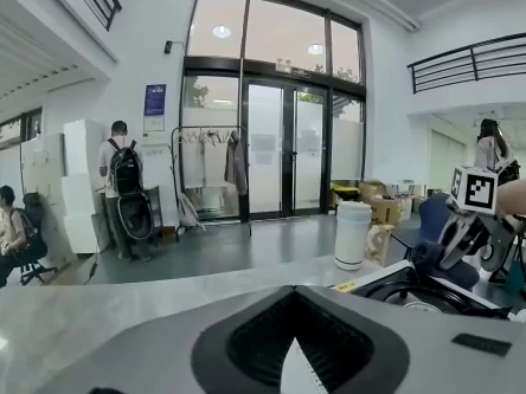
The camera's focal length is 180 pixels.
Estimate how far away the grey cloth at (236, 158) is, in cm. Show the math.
True size ~ 74.6 cm
Edges: (236, 131), (236, 187)
Size in the image = 187 - 131 = 56 px
Depth = focal length * true size / size in the image = 180 * 74.6 / 56 = 239.8 cm
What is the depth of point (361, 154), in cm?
353.3
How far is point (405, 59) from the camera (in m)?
3.164
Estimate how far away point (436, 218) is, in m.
1.369
